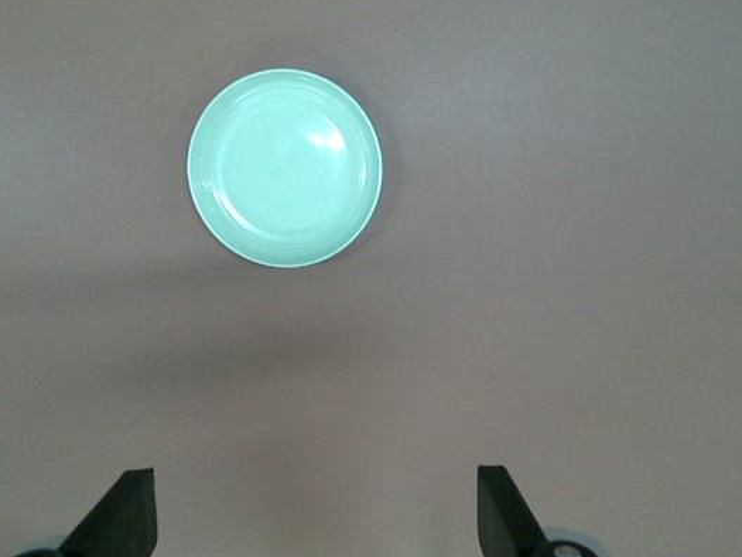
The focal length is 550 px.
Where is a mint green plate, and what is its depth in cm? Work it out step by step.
Location: (284, 151)
Edges: (284, 69), (284, 266)
Apparent size = 266 - 69 = 197 px
True size ≈ 19.8 cm
Depth = focal length × true size / apparent size = 550 × 19.8 / 197 = 55.3 cm
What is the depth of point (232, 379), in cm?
62.7
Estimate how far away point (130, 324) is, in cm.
61.6
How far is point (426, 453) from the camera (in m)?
0.639
